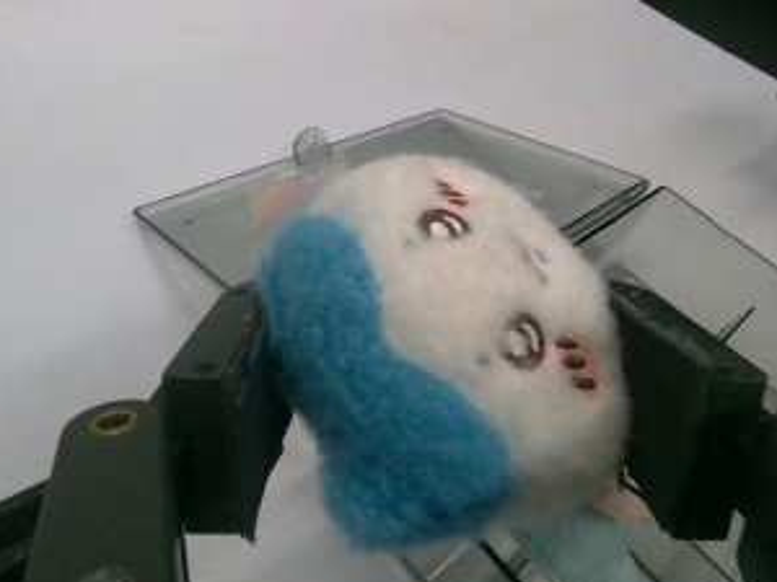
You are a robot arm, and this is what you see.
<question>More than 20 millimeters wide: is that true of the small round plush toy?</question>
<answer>Yes.</answer>
